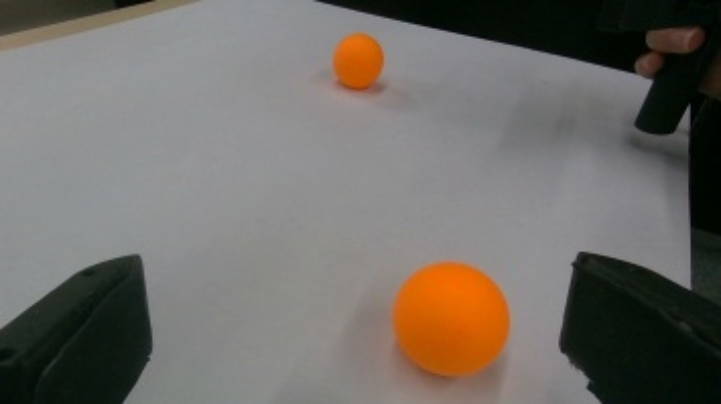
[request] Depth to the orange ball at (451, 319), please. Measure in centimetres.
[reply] 14.4
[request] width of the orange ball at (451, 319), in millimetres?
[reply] 38
